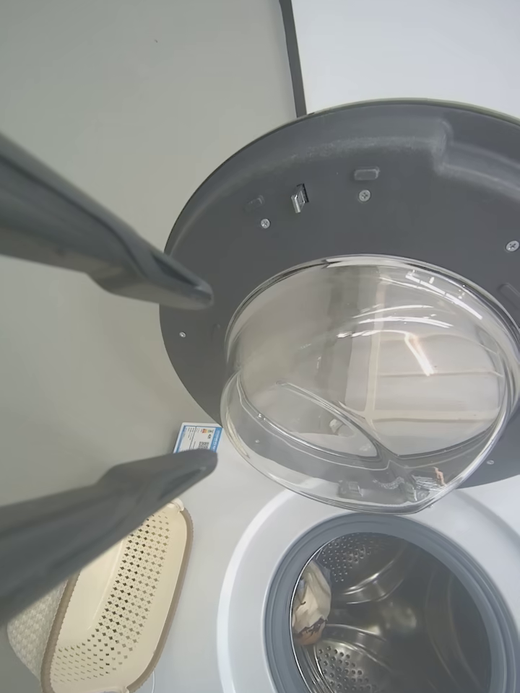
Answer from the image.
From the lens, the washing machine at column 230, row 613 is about 49.9 cm away.
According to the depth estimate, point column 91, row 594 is 54.1 cm from the camera.
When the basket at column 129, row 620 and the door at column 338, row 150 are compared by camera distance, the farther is the basket.
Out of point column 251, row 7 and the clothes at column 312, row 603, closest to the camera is the clothes at column 312, row 603.
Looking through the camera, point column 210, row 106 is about 98.6 cm away.
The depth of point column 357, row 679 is 59.4 cm.
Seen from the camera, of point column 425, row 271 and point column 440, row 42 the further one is point column 440, row 42.
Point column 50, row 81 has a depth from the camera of 59.0 cm.
